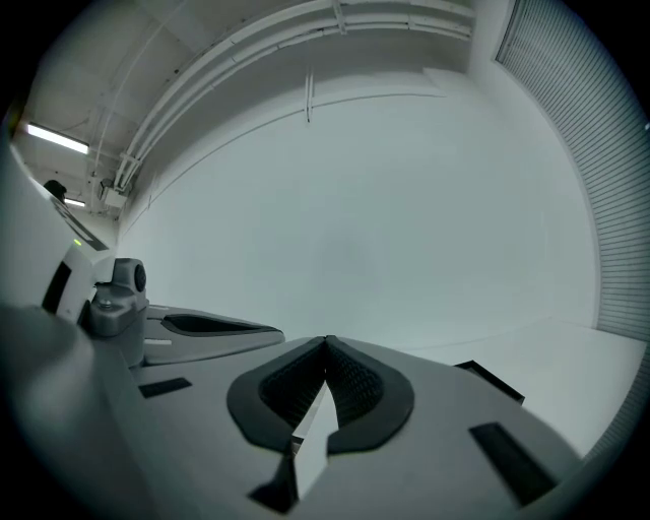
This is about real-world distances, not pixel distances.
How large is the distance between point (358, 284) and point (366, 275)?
4.8 cm

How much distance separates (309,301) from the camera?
2.096 ft

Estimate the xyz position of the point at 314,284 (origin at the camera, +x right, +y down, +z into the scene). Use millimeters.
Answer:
(-53, 103, 637)

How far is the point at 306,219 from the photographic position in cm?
66.5

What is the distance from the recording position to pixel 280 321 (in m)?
0.67

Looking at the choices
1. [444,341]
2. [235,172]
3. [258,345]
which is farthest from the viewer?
[235,172]

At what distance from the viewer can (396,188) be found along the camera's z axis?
57.1 cm

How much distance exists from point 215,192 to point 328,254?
0.90m

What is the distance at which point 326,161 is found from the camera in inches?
25.95

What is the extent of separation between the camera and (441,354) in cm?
47.8

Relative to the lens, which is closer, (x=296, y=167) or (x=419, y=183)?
(x=419, y=183)

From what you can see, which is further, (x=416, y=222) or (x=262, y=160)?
(x=262, y=160)

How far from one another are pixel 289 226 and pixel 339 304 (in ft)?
1.33

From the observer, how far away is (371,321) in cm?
56.8

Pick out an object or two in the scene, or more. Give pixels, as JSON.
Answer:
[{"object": "tray", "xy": [494, 378]}]

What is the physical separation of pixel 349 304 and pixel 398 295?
0.632 feet

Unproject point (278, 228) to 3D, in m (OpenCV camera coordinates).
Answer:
(-0.228, -0.153, 0.699)

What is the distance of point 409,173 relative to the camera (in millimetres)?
558
